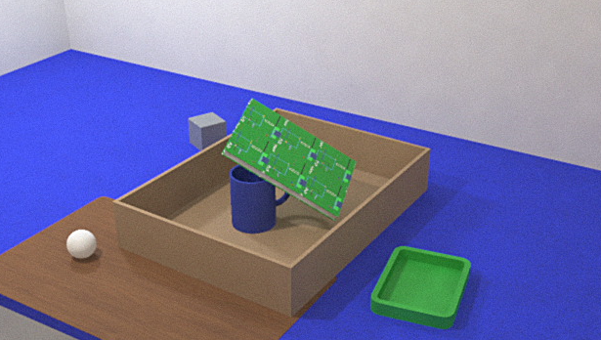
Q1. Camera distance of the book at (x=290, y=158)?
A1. about 117.2 centimeters

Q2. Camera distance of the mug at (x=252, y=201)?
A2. about 114.3 centimeters

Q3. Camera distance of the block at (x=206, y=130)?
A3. about 140.4 centimeters

